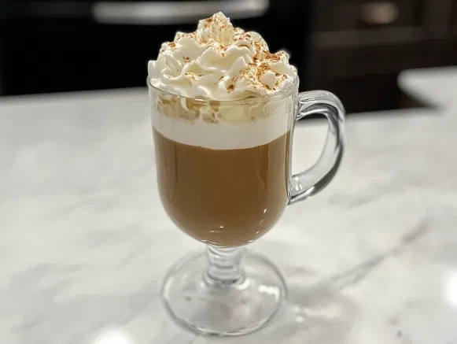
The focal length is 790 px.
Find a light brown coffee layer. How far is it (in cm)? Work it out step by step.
Location: (222, 188)
Endpoints: (158, 183), (287, 193)
Apparent size = √((287 - 158)² + (193 - 183)²) = 129 px
Actual size ≈ 6.7 cm
Distance = focal length · actual size / apparent size = 790 · 6.7 / 129 = 41.0 cm
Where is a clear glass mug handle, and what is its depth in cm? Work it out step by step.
Location: (329, 148)
Endpoints: (311, 195), (328, 92)
Apparent size = √((328 - 311)² + (195 - 92)²) = 104 px
Actual size ≈ 5.9 cm
Distance = focal length · actual size / apparent size = 790 · 5.9 / 104 = 44.8 cm
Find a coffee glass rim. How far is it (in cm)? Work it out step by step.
Location: (234, 101)
Endpoints: (150, 86), (296, 86)
Apparent size = 296 - 150 = 146 px
Actual size ≈ 7.3 cm
Distance = focal length · actual size / apparent size = 790 · 7.3 / 146 = 39.5 cm
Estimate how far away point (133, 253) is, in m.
0.475
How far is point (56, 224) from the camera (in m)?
0.499
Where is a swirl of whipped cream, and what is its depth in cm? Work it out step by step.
Location: (220, 63)
Endpoints: (149, 61), (296, 69)
Apparent size = √((296 - 149)² + (69 - 61)²) = 147 px
Actual size ≈ 7.4 cm
Distance = focal length · actual size / apparent size = 790 · 7.4 / 147 = 39.8 cm
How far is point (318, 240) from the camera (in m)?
0.493
